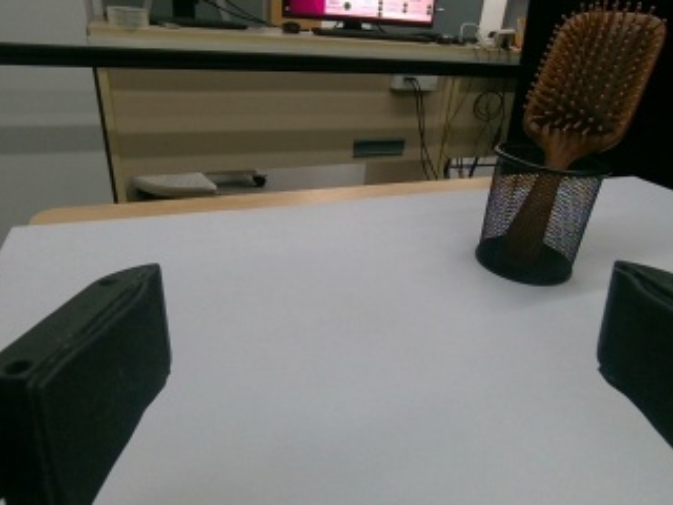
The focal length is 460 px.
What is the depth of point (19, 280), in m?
0.324
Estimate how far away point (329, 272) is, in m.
0.369
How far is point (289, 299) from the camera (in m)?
0.329
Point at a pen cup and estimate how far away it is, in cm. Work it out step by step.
Position in the image: (539, 205)
Endpoints: (526, 283), (550, 168)
Size in pixels = sqrt((550 - 526)**2 + (283 - 168)**2) = 117 px
Physical size ~ 9.5 cm
Depth = focal length * physical size / size in pixels = 460 * 9.5 / 117 = 37.4 cm
